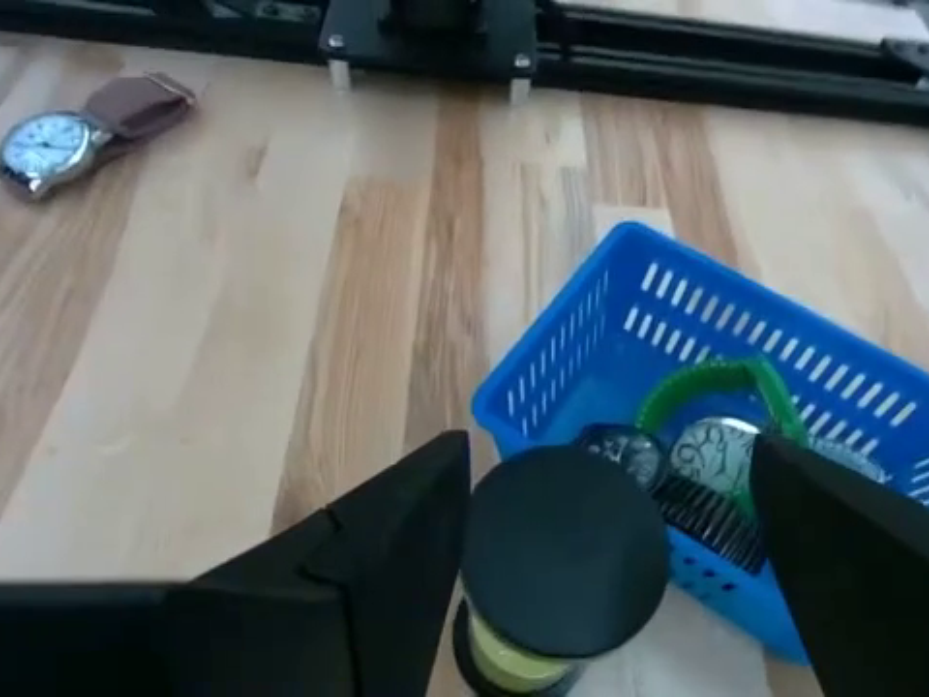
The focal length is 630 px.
Question: Which edge of the photo, left or right, is the blue bin near 653,310 farther from?
A. left
B. right
Answer: A

Question: If you covered the right half of this photo with your hand, would most of the blue bin near 653,310 still be visible?
A. no
B. yes
Answer: A

